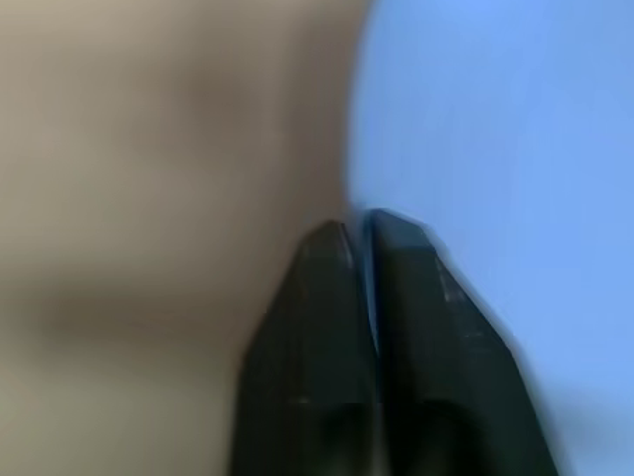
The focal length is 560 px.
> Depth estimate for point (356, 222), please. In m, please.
About 0.096 meters from the camera.
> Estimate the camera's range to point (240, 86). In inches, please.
Point (240, 86) sits about 4.7 inches away.
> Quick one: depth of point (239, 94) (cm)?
About 11.9 centimeters.
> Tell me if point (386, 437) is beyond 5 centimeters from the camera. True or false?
true
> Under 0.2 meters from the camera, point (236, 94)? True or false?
true
